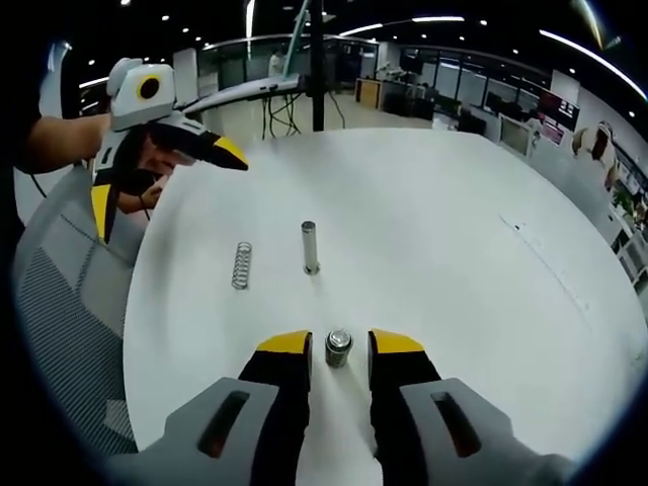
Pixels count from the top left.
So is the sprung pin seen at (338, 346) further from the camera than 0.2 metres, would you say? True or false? False.
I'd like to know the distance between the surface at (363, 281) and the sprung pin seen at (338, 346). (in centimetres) 10.1 centimetres.
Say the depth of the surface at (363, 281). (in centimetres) 20.1 centimetres.
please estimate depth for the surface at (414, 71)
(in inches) 131.4 inches.
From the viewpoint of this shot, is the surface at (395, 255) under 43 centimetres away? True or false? True.
